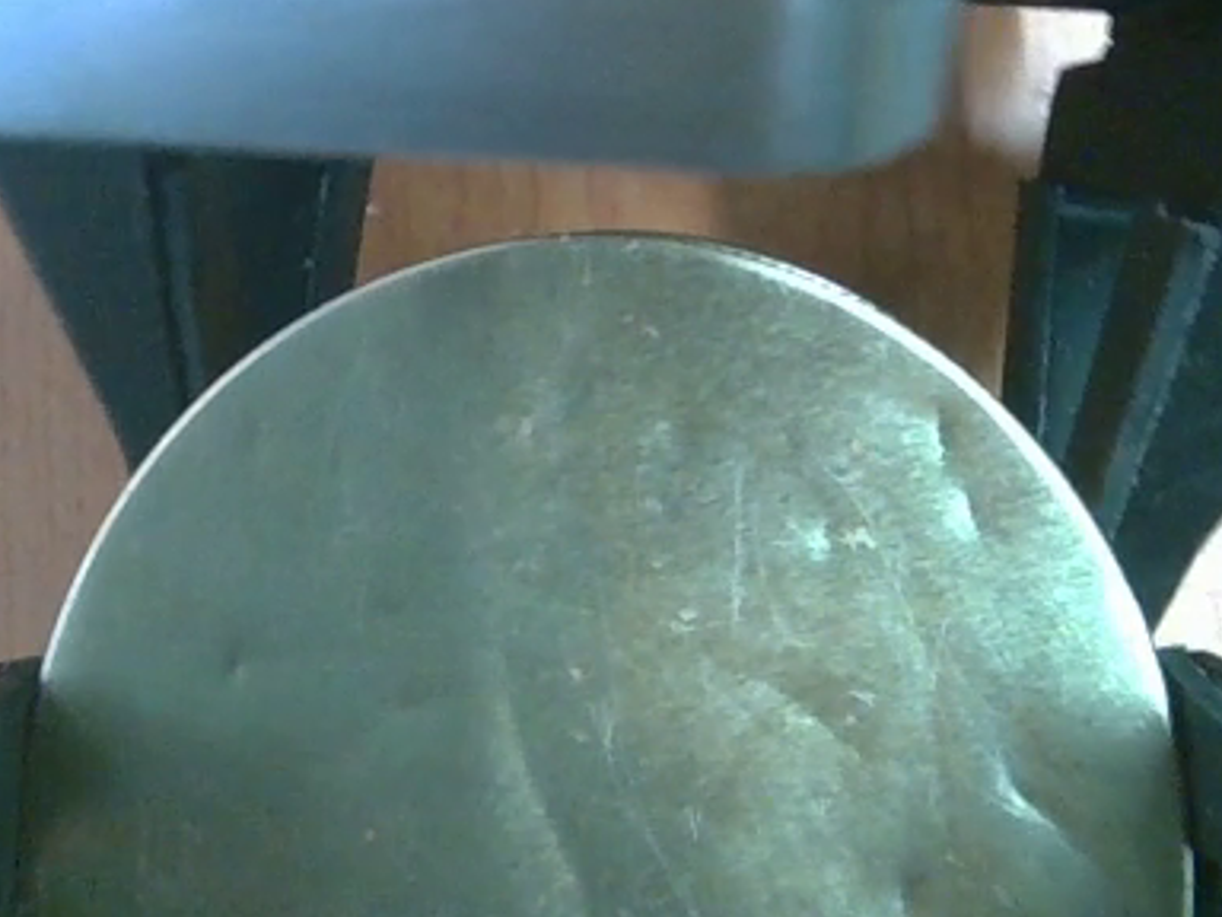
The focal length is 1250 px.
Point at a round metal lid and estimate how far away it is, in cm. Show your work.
Pixel: (599, 651)
Opposite edges: (52, 643), (1150, 643)
Size in the image = 1150 - 52 = 1098 px
Actual size: about 7.8 cm
Depth = focal length * actual size / size in the image = 1250 * 7.8 / 1098 = 8.9 cm
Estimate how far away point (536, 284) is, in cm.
9.3
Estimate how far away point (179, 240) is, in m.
0.108
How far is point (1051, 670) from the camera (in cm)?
8.6
